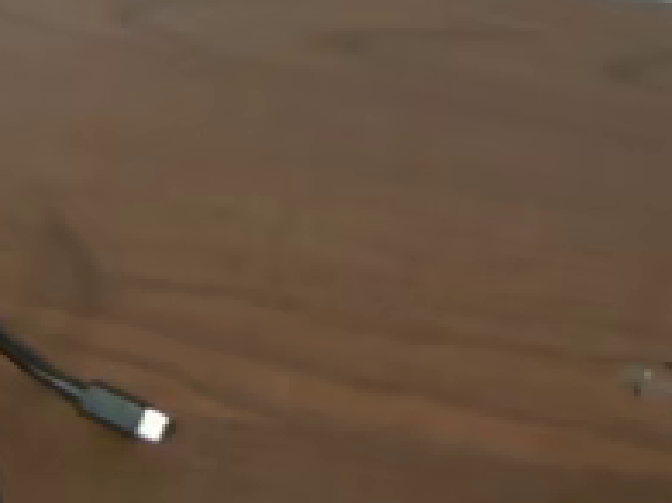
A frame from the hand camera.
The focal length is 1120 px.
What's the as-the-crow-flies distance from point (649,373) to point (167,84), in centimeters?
25.1 cm.
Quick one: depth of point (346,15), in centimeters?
55.6 cm.
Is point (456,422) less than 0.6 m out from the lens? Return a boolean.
True
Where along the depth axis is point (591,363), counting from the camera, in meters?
0.357 m.
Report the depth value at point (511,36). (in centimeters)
54.3 cm.
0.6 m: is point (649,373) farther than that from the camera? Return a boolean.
False
